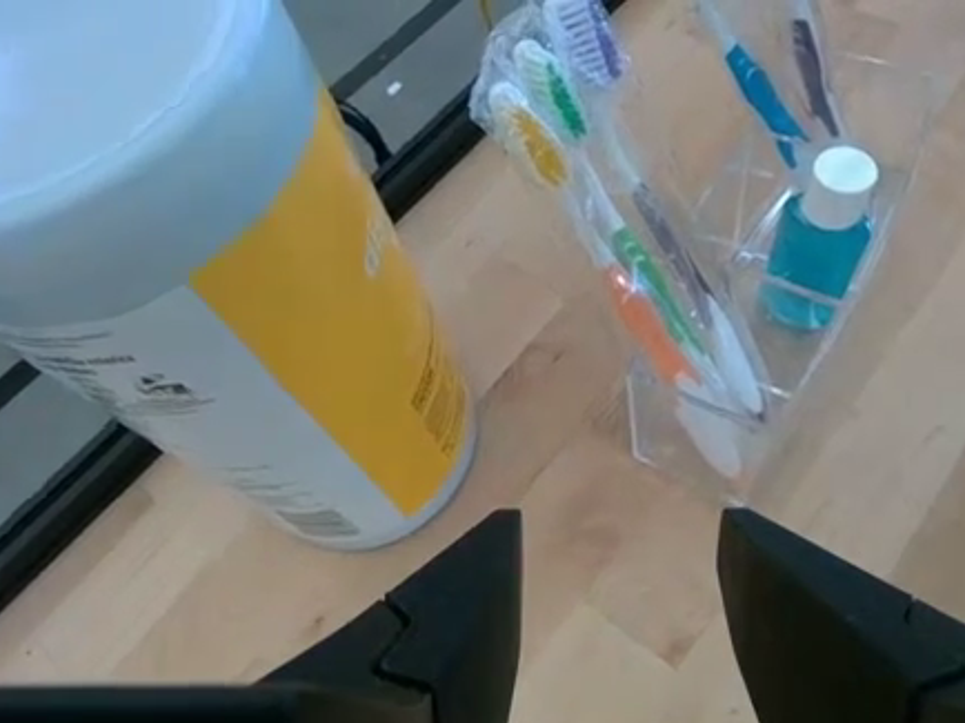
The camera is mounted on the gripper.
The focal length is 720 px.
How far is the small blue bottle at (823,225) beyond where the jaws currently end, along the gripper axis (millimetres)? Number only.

177

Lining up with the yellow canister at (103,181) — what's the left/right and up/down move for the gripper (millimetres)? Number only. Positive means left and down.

[94, -50]

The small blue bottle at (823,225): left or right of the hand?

right

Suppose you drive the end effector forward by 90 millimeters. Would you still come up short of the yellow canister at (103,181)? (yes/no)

no

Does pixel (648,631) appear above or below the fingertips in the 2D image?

below

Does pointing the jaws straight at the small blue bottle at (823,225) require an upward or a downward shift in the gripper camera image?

up

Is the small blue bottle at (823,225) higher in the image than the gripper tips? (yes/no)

yes

